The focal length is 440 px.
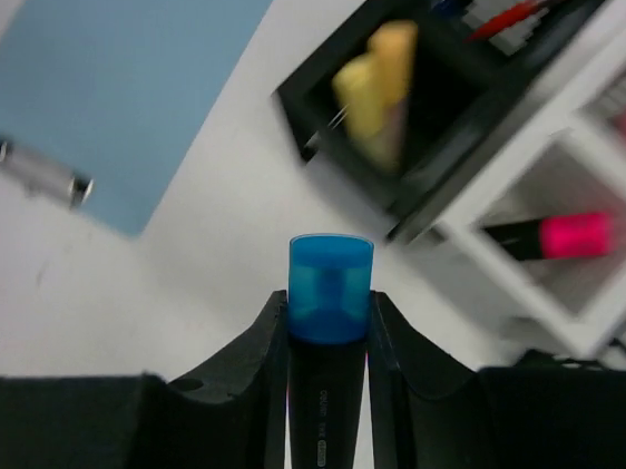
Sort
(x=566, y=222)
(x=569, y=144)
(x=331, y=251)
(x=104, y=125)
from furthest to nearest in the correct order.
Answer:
(x=104, y=125)
(x=566, y=222)
(x=569, y=144)
(x=331, y=251)

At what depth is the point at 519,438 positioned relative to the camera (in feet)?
0.11

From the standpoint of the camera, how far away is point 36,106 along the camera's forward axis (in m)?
0.41

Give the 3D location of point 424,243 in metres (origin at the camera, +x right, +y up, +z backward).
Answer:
(0.091, -0.007, -0.352)

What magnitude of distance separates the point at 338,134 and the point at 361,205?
131 millimetres

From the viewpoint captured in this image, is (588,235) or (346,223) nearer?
(588,235)

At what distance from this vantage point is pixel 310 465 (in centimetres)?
15.8

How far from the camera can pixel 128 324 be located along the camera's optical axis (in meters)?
0.37

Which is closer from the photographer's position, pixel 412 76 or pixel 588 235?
pixel 588 235

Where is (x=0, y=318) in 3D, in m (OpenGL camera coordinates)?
(-0.263, -0.070, -0.378)

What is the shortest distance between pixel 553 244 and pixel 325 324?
19.0 cm

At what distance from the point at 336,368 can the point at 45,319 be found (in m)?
0.33

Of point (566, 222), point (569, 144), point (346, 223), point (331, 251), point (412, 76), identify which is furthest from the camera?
point (346, 223)

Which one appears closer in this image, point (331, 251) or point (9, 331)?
point (331, 251)

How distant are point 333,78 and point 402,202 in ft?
0.28

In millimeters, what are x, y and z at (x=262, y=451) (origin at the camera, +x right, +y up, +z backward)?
(-8, -36, -73)

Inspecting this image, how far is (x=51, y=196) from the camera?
39.1 centimetres

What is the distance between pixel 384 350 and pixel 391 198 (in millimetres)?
154

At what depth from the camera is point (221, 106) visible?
39.2cm

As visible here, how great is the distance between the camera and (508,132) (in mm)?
245

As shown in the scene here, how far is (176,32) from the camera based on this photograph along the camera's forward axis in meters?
0.41

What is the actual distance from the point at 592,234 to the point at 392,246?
14.8 centimetres

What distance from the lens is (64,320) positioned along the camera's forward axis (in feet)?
1.22
